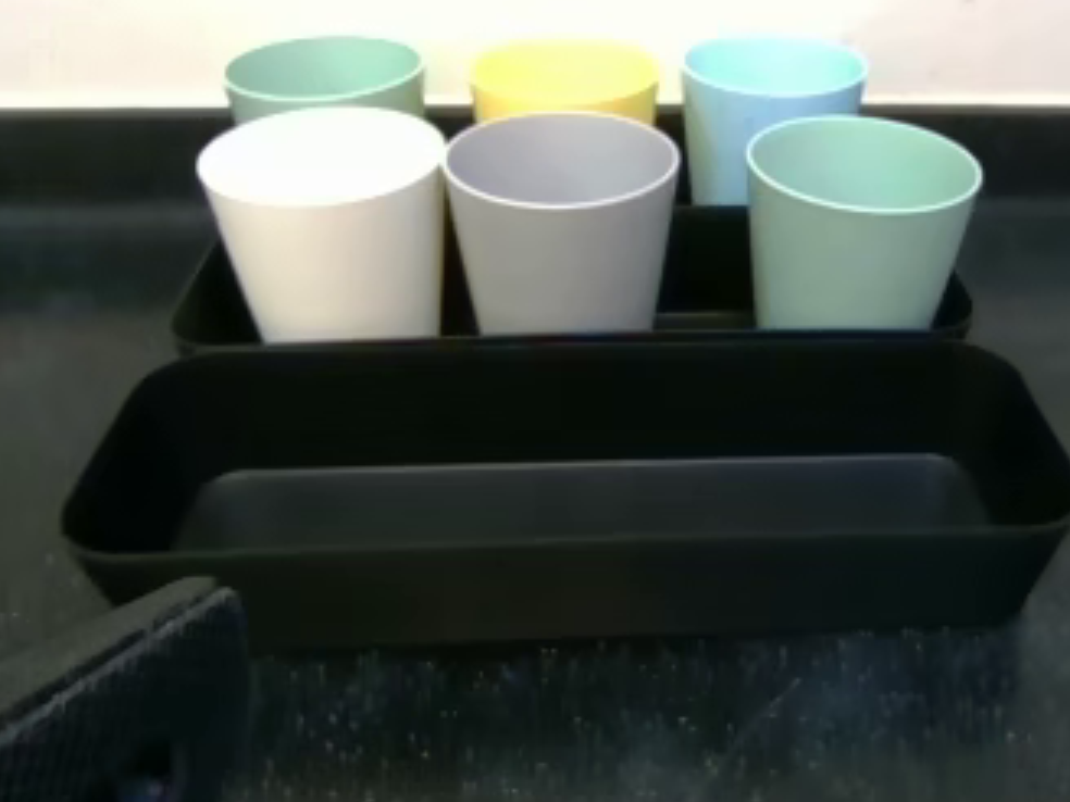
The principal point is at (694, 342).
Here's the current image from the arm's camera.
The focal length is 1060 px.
pos of the white cup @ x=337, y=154 relative to cam, x right, y down, z forward, in mm
Answer:
(-122, -64, 360)
